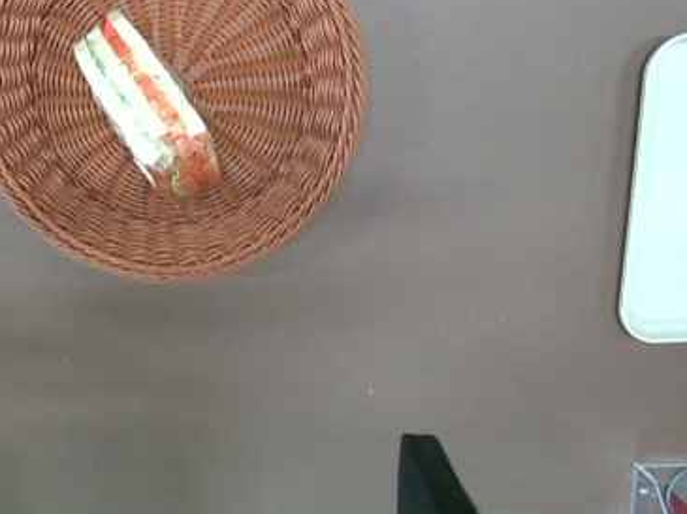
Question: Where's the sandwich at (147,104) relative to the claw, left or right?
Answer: Should be left.

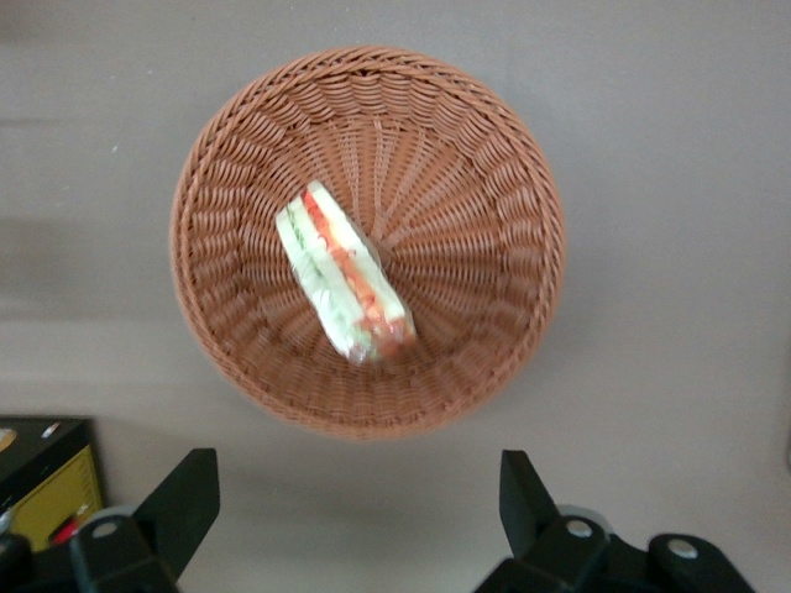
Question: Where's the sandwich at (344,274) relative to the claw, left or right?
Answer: Should be left.

